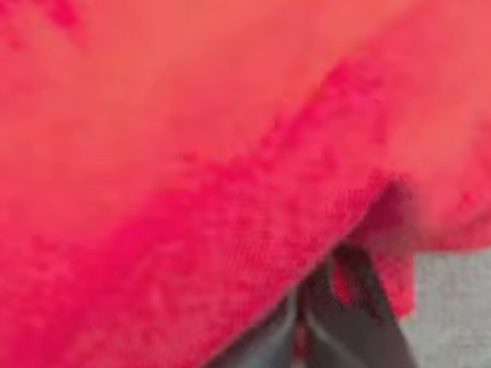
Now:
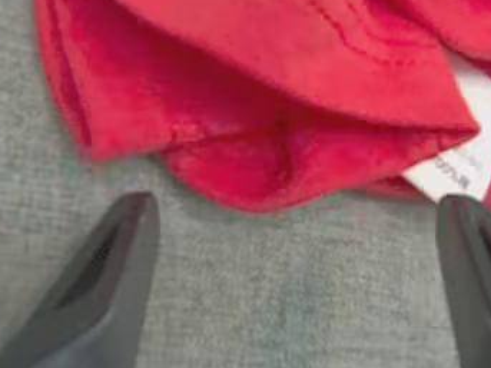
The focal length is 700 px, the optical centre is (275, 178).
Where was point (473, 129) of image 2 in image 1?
moved
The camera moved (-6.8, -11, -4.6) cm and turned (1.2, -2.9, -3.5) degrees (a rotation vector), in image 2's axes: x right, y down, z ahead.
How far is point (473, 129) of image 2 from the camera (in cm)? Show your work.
Same point in image 1: it moved, so can't triangulate
Depth ≈ 11.7 cm
